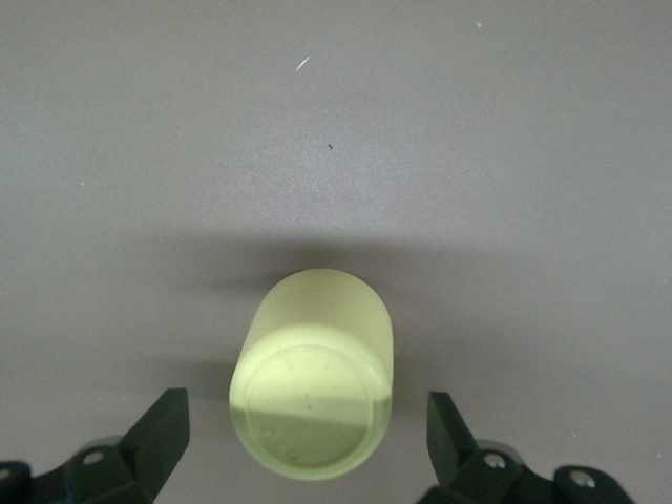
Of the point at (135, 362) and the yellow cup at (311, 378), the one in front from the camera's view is the yellow cup at (311, 378).
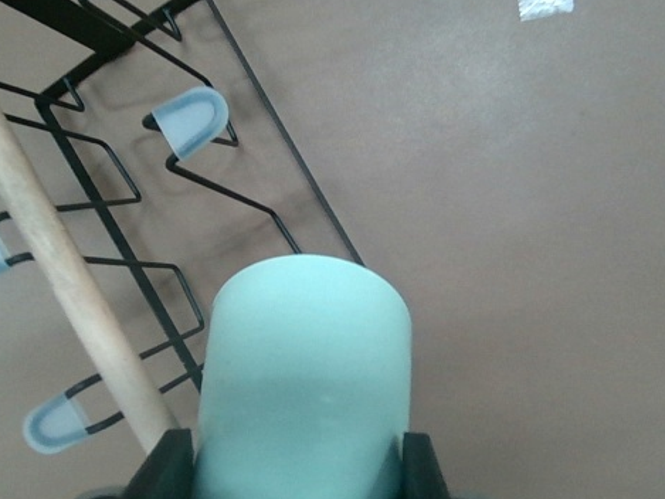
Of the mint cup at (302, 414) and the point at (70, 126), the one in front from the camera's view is the mint cup at (302, 414).
